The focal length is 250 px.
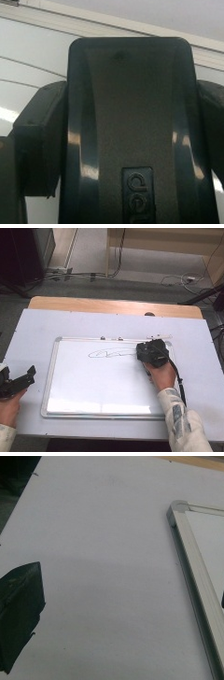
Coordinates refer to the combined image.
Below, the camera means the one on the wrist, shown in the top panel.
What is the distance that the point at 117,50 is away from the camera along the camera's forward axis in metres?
0.093

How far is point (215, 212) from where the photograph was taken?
0.073m

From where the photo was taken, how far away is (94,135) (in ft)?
0.262

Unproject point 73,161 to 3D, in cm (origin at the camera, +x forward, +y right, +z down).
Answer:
(7.8, -1.2, 1.5)

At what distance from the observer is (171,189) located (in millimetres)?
73

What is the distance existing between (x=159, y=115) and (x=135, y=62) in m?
0.022

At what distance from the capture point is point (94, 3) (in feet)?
0.514

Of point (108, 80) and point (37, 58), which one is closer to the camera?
point (108, 80)

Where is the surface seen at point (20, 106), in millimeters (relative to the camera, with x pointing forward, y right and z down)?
(124, -45, -3)

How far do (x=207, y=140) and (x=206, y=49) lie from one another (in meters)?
0.069

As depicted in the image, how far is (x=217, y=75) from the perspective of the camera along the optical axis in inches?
5.12

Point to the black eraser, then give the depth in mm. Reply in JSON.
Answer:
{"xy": [128, 138], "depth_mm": 79}

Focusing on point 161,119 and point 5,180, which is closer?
point 5,180

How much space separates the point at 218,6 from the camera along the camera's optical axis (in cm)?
15.8

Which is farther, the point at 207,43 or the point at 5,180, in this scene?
the point at 207,43

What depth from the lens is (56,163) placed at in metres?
0.079

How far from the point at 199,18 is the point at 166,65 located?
0.083 meters

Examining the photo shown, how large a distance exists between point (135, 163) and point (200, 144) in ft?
0.072
